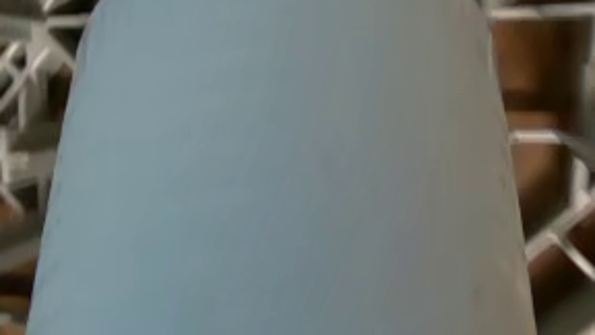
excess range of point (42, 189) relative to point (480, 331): 17.5 cm.
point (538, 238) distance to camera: 21.7 cm.
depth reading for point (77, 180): 8.2 cm.
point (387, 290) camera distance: 6.8 cm.
